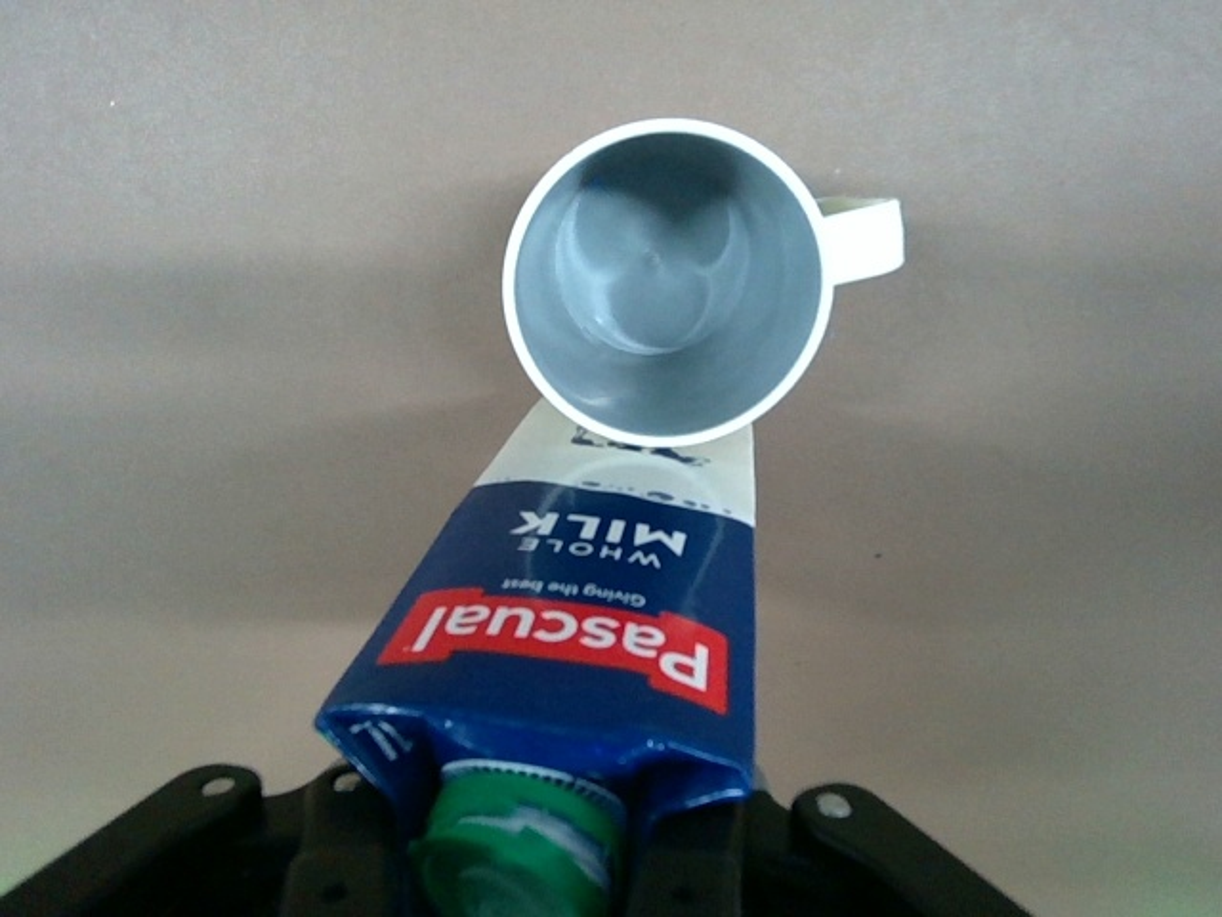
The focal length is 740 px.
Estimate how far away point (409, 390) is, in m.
0.29
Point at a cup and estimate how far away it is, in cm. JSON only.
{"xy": [676, 266], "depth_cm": 27.3}
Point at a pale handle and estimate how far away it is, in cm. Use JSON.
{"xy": [863, 228], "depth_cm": 19.6}
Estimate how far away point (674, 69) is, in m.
0.25
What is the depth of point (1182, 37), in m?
0.25
